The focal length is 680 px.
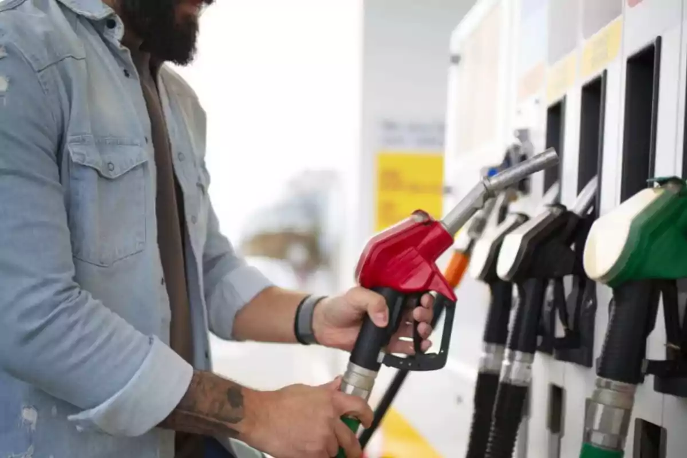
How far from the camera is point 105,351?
0.63 metres

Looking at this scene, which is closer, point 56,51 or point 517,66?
point 56,51

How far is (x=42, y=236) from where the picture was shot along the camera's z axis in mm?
633

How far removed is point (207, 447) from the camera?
97cm

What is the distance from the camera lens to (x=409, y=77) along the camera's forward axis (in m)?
2.78

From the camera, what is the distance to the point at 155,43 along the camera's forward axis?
0.88 meters

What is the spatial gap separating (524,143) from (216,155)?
1926 millimetres

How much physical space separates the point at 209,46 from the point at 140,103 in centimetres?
202

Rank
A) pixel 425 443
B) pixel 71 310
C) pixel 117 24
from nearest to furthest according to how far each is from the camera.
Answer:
pixel 71 310, pixel 117 24, pixel 425 443

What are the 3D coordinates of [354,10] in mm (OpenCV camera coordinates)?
(44, -902, 2801)

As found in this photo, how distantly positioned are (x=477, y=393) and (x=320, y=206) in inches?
93.5

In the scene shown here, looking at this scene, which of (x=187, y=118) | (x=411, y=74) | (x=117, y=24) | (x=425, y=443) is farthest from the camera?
(x=411, y=74)

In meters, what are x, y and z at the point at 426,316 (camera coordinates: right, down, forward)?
(0.09, 0.09, 0.73)

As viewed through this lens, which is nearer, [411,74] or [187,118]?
[187,118]

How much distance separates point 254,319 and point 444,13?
210 cm

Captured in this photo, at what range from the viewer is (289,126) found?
2.95 meters

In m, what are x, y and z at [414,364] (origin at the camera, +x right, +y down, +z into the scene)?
(0.07, 0.14, 0.71)

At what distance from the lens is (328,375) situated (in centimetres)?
304

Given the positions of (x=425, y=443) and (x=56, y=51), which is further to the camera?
(x=425, y=443)

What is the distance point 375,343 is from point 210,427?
0.19 metres

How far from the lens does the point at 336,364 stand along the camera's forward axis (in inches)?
118

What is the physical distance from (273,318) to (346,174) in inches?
81.3

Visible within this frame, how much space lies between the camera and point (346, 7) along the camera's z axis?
9.22 ft
